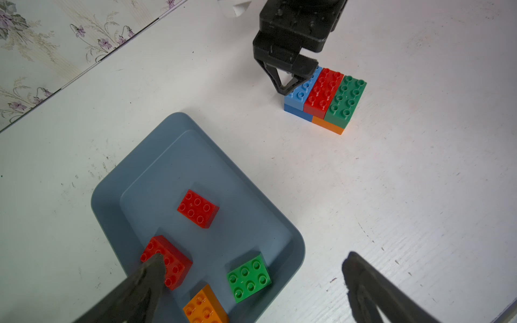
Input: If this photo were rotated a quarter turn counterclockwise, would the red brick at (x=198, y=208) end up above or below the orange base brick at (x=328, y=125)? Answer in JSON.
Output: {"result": "below"}
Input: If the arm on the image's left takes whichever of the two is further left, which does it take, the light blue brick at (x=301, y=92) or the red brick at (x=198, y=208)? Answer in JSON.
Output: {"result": "the red brick"}
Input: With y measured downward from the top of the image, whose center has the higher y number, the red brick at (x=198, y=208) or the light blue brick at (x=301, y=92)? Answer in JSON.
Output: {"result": "the red brick"}
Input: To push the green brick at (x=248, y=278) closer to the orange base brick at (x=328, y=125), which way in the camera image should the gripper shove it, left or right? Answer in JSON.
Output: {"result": "right"}
